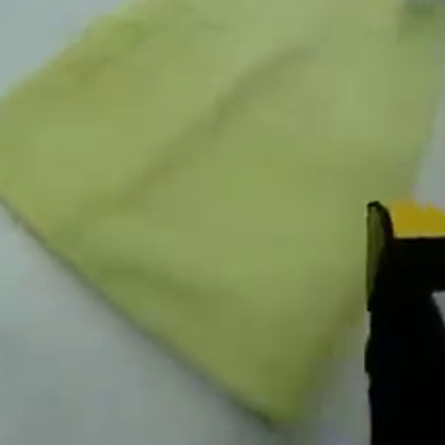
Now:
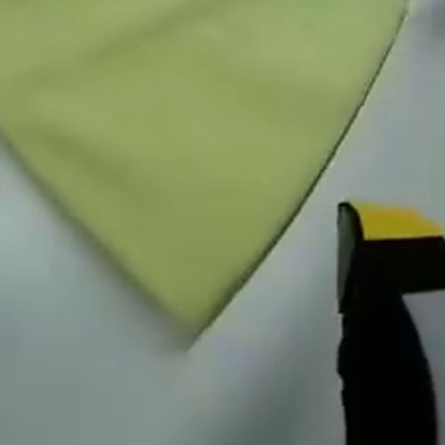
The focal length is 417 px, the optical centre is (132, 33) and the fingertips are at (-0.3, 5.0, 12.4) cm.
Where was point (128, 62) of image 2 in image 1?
[192, 163]
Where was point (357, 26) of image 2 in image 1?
[414, 71]
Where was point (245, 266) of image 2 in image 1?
[319, 349]
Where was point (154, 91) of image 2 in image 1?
[223, 194]
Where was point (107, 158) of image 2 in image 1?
[185, 280]
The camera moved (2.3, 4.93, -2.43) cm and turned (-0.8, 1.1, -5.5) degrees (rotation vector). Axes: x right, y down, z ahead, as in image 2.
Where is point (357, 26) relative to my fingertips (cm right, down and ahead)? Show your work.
Same point in image 1: (414, 71)
Lens distortion: too large to triangulate
Depth by eye ≈ 29.7 cm
Right of the camera ≈ 17.9 cm
Down from the camera ≈ -0.5 cm
Offset = (right, down, depth) - fingertips = (17.9, -0.5, 29.7) - (-0.3, 5.0, 12.4) = (18.2, -5.5, 17.3) cm
If I closed now, would that point be between the fingertips? no
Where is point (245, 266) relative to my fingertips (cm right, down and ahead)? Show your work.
Same point in image 1: (319, 349)
Lens distortion: too large to triangulate
Depth by eye ≈ 14.9 cm
Right of the camera ≈ 4.7 cm
Down from the camera ≈ 9.7 cm
Offset = (right, down, depth) - fingertips = (4.7, 9.7, 14.9) - (-0.3, 5.0, 12.4) = (5.0, 4.7, 2.5) cm
If I closed now, would that point be between the fingertips? no
